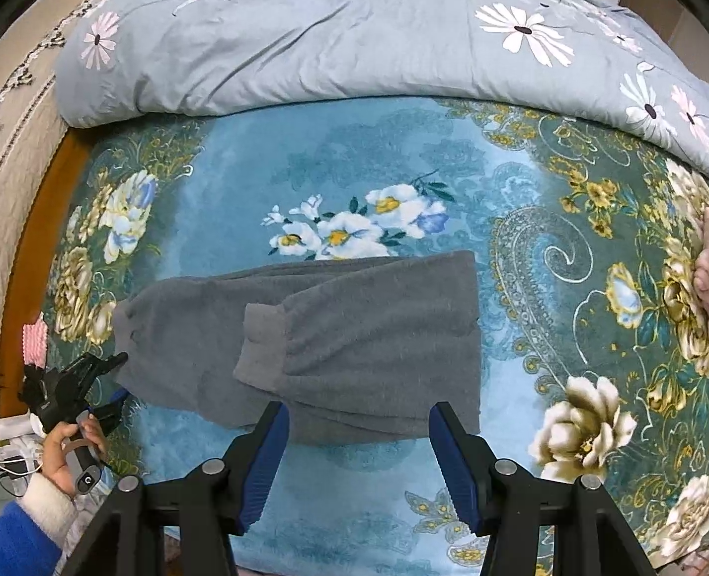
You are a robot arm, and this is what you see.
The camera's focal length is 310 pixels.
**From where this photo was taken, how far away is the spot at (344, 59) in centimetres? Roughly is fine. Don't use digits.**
Forty-one centimetres.

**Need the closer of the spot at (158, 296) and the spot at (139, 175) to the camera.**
The spot at (158, 296).

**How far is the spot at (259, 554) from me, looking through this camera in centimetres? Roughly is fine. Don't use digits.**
Twenty-nine centimetres.

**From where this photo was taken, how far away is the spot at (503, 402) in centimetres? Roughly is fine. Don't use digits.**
Twenty-nine centimetres.

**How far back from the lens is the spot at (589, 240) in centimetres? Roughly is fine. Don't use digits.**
Thirty-two centimetres.

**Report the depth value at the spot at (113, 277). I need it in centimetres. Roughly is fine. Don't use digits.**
Forty-six centimetres.

